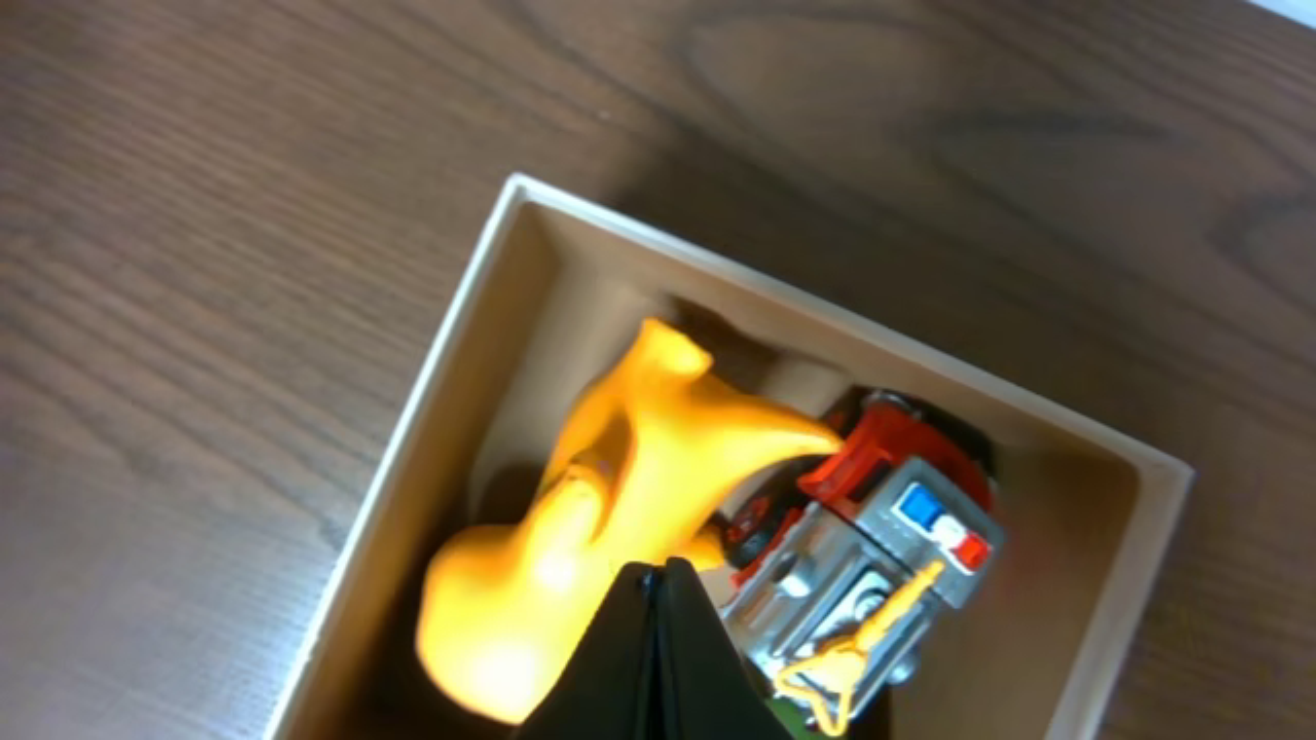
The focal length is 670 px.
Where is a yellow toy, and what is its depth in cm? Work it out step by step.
Position in the image: (669, 434)
Opposite edges: (457, 702), (735, 391)
Apparent size = sqrt((735 - 457)^2 + (702 - 391)^2) = 417 px
Physical size ≈ 12.8 cm
Depth = focal length * physical size / apparent size = 670 * 12.8 / 417 = 20.6 cm
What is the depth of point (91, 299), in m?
0.26
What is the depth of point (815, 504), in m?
0.21
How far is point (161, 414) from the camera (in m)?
0.26
